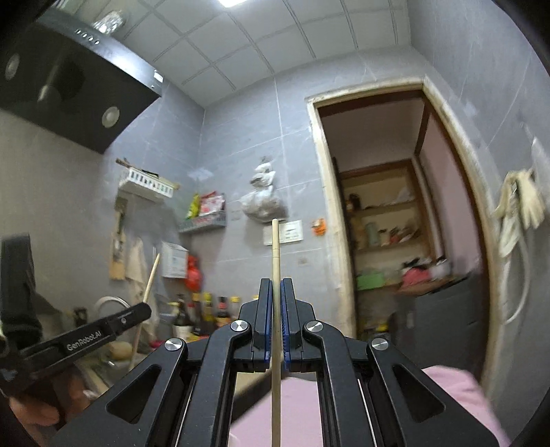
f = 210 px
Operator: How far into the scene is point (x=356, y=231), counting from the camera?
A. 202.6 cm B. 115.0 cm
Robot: A
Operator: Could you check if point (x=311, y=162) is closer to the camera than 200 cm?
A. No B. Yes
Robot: B
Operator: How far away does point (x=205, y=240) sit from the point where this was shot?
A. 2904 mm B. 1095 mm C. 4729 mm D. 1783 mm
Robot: B
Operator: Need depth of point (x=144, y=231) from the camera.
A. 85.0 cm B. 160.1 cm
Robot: A
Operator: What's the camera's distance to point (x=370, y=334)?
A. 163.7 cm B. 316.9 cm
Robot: A
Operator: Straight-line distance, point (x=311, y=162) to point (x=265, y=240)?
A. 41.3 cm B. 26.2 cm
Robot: A
